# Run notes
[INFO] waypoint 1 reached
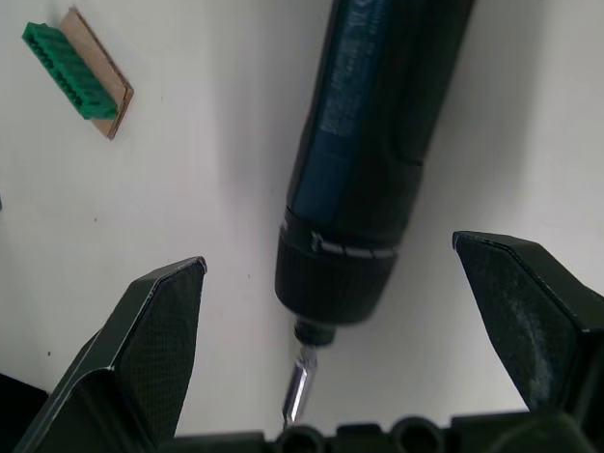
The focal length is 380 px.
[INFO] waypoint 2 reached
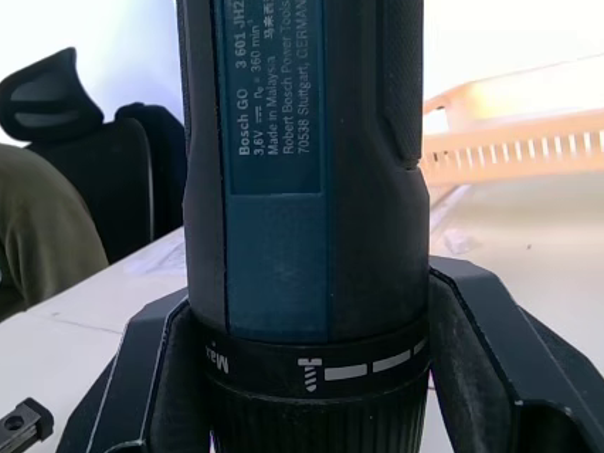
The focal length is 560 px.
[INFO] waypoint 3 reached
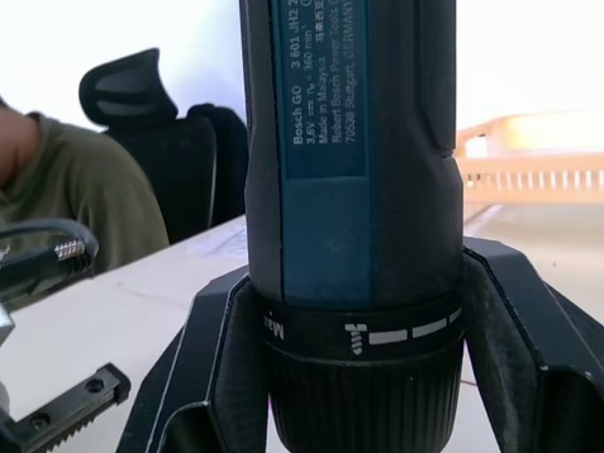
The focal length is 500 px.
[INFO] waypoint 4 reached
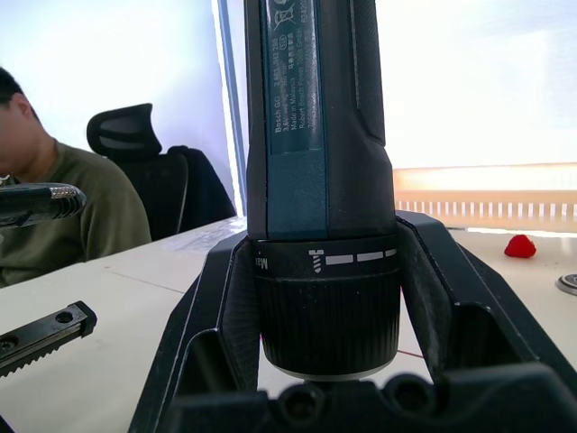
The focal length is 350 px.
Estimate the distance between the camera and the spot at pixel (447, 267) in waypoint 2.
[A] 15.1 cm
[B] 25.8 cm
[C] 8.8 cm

[C]

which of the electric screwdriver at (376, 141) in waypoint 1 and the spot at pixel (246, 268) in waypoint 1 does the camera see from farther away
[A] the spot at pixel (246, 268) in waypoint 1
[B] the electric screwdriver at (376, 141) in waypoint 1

[A]

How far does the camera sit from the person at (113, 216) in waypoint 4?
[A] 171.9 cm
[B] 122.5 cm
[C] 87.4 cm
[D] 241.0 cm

[C]

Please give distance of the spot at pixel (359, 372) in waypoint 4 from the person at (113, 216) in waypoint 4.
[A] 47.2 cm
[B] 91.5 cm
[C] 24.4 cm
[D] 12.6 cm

[B]

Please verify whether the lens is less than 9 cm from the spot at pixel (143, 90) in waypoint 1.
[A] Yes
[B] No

[B]

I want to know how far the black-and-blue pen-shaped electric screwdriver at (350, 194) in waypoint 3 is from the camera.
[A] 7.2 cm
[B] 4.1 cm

[A]

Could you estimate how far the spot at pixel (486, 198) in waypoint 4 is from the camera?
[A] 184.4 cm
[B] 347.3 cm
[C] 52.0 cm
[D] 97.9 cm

[C]

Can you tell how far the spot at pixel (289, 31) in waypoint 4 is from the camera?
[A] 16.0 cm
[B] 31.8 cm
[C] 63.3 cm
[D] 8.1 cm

[D]

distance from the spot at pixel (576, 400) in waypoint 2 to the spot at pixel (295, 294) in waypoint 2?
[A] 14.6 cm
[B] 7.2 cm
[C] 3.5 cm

[C]

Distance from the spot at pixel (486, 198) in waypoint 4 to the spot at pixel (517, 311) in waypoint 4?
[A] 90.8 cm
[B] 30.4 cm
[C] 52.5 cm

[C]

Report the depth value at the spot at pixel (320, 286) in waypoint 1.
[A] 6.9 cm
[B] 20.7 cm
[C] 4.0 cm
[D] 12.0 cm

[D]

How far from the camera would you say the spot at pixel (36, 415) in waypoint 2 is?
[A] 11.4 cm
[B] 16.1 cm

[B]

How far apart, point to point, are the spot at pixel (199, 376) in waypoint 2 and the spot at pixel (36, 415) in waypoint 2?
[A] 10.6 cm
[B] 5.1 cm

[A]

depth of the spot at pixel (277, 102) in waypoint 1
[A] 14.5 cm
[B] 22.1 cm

[A]

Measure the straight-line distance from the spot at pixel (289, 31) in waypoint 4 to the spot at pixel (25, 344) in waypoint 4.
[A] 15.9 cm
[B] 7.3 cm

[A]

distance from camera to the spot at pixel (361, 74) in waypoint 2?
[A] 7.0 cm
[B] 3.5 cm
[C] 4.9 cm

[A]

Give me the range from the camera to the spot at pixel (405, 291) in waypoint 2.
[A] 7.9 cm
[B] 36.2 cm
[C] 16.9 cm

[A]

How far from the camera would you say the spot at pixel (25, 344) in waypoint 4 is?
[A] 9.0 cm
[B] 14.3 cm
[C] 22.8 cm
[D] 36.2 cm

[B]

